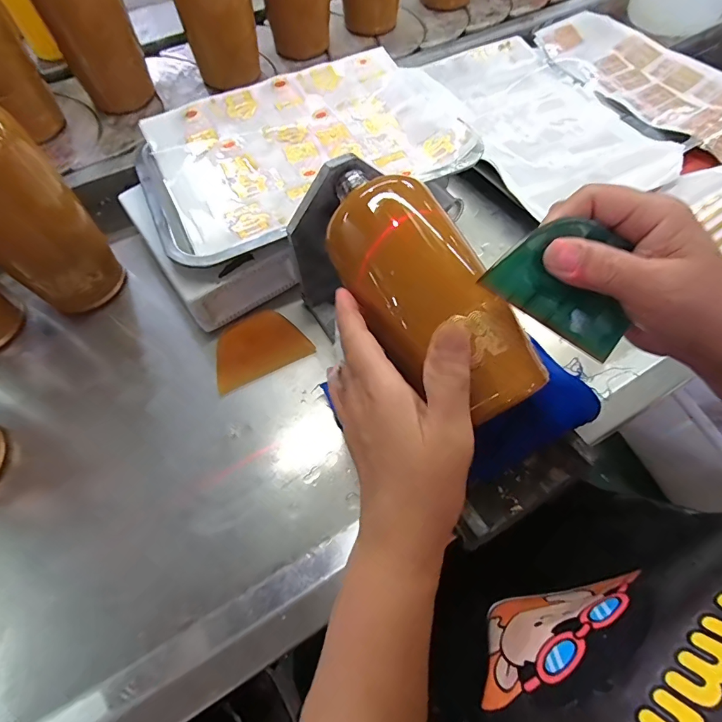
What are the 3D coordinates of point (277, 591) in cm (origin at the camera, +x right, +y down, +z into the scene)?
(-5.5, 15.3, 27.6)

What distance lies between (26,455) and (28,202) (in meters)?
0.21

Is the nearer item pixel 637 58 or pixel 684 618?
pixel 684 618

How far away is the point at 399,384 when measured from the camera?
0.22m

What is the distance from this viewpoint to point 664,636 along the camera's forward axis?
0.17m

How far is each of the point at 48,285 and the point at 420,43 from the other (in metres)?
0.54

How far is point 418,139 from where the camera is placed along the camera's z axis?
0.41 metres

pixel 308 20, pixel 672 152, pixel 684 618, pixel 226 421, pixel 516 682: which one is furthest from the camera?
pixel 308 20

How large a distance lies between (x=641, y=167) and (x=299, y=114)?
1.192 ft

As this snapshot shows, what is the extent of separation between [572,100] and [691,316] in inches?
17.91

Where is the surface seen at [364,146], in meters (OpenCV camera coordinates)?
(0.003, -0.213, 0.416)

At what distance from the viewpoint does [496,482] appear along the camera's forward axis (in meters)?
0.29

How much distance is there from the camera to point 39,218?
33.2 centimetres

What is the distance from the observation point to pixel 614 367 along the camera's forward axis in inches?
13.63

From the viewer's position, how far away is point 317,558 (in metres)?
0.29

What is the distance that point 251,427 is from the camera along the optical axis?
336 millimetres

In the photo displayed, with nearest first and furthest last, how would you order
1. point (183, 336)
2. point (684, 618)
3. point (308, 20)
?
1. point (684, 618)
2. point (183, 336)
3. point (308, 20)

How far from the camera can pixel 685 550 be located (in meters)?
0.23

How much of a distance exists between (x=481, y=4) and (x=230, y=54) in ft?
1.27

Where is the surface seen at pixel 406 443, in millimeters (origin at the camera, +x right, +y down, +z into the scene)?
(23, 41, 205)

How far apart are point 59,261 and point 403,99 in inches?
14.29

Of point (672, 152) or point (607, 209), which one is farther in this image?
point (672, 152)

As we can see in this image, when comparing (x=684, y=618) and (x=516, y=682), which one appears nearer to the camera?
(x=684, y=618)
